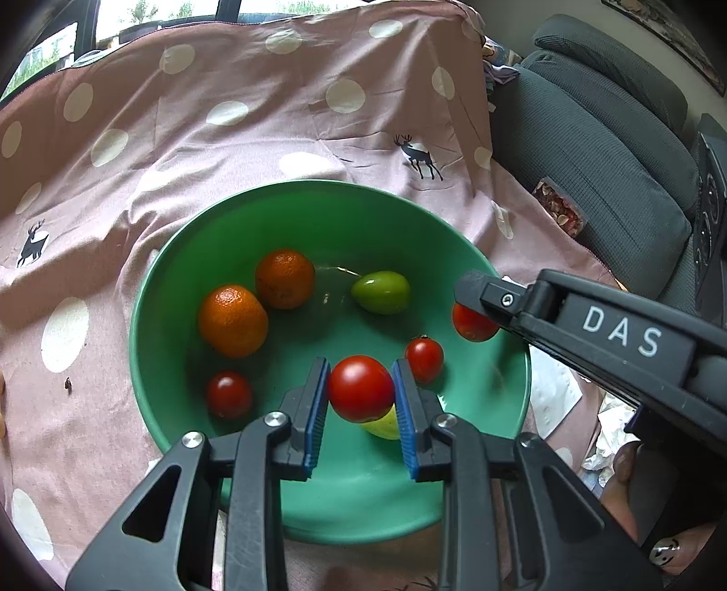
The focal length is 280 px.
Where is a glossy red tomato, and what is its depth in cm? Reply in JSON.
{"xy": [361, 388], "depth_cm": 10.3}
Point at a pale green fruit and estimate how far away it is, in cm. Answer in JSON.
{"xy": [384, 428], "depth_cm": 14.0}
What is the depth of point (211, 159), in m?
0.279
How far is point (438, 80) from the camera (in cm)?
37.7
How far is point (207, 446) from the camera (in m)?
0.065
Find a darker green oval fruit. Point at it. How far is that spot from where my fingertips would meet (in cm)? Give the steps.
Where the fingertips would meet: pixel (364, 370), depth ≈ 13.1 cm
Darker green oval fruit: pixel (380, 292), depth ≈ 19.8 cm
Forward = object depth - fingertip depth = 19.8 - 13.1 = 6.7 cm
Right of the fingertips ≈ 1.1 cm
Down from the fingertips ≈ -3.8 cm
Distance = √(forward² + right² + down²) = √(6.7² + 1.1² + (-3.8)²) = 7.8 cm
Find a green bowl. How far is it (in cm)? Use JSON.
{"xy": [191, 272], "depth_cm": 13.5}
